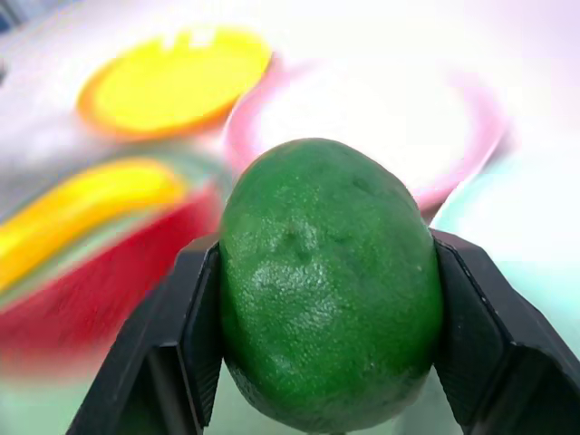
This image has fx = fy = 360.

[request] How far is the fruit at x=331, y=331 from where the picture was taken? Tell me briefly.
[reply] Roughly 65 millimeters from the viewpoint.
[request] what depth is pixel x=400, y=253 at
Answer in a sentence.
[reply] I'd estimate 71 millimeters.
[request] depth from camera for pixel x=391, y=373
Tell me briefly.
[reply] Looks like 67 millimeters.
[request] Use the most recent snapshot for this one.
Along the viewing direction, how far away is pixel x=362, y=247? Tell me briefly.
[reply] Estimated at 69 millimeters.
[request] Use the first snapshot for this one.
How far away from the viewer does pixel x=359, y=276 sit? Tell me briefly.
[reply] 67 millimeters from the camera.
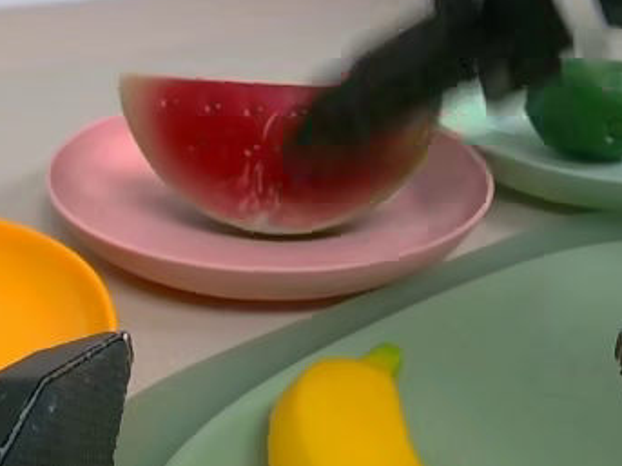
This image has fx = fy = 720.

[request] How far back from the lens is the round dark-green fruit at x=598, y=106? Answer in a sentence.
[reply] The camera is 380 millimeters from the round dark-green fruit at x=598, y=106.
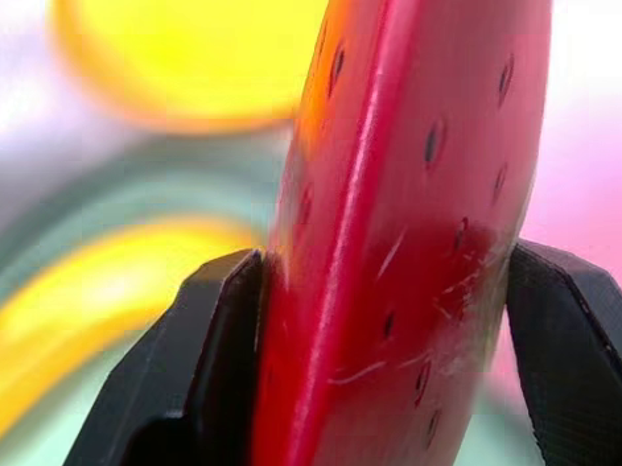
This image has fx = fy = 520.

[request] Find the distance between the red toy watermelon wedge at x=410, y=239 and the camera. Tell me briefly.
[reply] 66 millimeters or so.
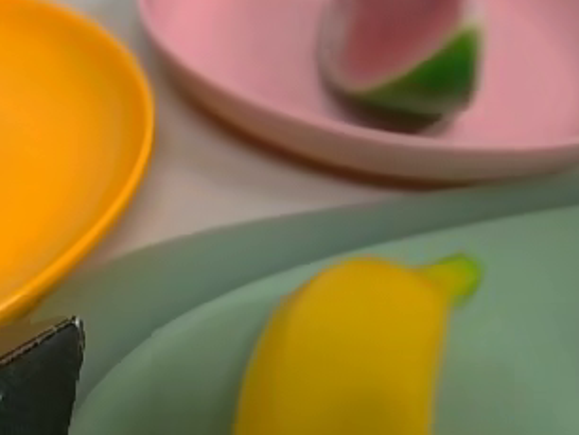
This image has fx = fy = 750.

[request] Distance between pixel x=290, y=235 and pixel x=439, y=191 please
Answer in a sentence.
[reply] It's about 49 millimeters.
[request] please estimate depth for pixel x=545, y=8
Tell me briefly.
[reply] 325 millimeters.
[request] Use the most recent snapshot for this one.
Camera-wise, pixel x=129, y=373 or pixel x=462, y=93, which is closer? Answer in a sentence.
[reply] Pixel x=129, y=373 is closest.
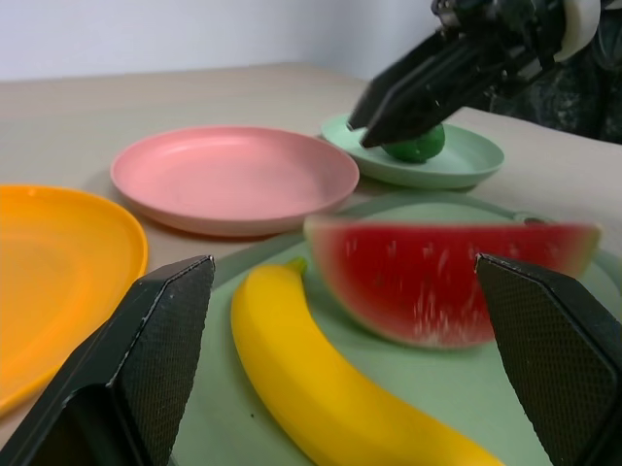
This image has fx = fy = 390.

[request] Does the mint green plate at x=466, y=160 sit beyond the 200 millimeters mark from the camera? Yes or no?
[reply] Yes
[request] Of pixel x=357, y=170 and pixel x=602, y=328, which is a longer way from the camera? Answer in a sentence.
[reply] I think pixel x=357, y=170.
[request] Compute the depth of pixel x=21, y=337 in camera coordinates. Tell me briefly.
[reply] Roughly 177 millimeters from the viewpoint.
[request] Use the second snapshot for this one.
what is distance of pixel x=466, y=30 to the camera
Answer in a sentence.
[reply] I'd say 240 millimeters.
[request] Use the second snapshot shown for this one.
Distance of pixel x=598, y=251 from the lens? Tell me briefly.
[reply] Close to 315 millimeters.
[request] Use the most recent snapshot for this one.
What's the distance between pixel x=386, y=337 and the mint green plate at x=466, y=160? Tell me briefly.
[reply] 295 millimeters or so.
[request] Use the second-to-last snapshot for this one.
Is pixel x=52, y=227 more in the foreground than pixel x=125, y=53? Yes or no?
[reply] Yes
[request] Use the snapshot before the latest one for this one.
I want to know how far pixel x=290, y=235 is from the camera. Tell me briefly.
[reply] 210 millimeters or so.
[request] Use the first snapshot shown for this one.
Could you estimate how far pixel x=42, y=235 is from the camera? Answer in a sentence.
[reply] The camera is 238 millimeters from pixel x=42, y=235.
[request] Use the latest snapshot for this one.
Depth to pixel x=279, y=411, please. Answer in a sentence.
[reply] It's 138 millimeters away.
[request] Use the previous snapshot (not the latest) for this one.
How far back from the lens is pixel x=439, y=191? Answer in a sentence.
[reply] I'd say 225 millimeters.
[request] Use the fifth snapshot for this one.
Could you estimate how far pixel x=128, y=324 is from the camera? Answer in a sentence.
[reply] The camera is 63 millimeters from pixel x=128, y=324.
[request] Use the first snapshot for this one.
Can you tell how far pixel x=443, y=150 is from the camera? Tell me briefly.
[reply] Roughly 240 millimeters from the viewpoint.
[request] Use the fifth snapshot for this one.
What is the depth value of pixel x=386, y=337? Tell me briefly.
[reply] 198 millimeters, roughly.
